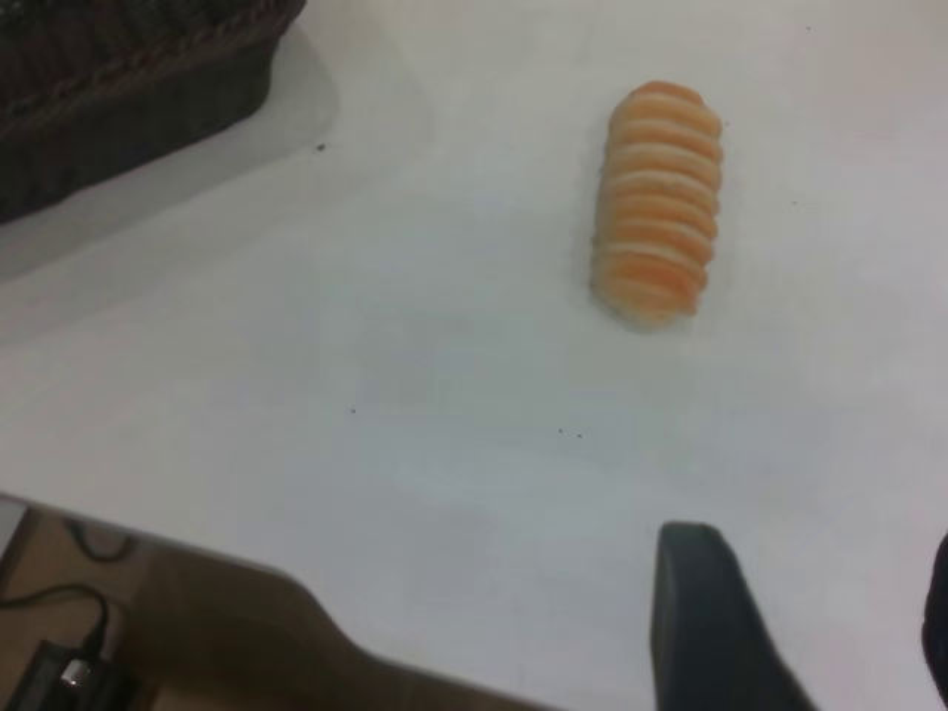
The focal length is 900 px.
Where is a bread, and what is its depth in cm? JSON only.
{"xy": [656, 200], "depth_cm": 46.2}
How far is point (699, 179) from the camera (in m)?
0.473
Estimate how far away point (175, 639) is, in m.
1.203
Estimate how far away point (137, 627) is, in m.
1.213
